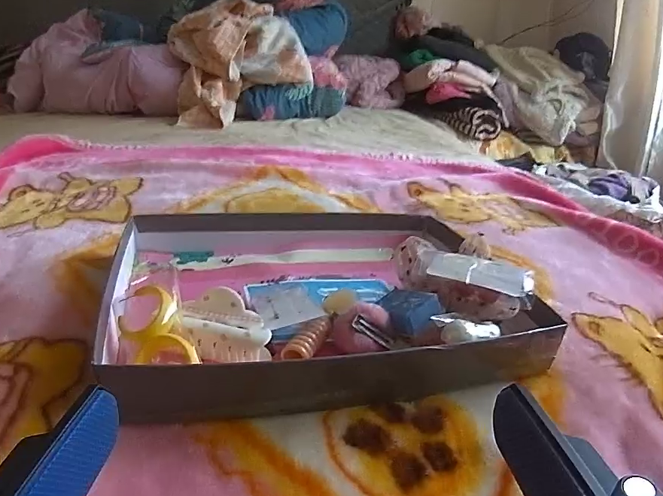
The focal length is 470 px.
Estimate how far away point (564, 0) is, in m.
1.930
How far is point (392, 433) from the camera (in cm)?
24.0
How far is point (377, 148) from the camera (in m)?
1.033
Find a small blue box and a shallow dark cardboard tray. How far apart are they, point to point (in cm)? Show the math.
Small blue box: at (409, 309), depth ≈ 29.1 cm
Shallow dark cardboard tray: at (150, 394), depth ≈ 22.0 cm
Offset across the image ≈ 15.0 cm
Depth offset = 29.1 − 22.0 = 7.1 cm
Straight-line distance = √(offset across the image² + depth offset²) = √(15.0² + 7.1²) = 16.6 cm
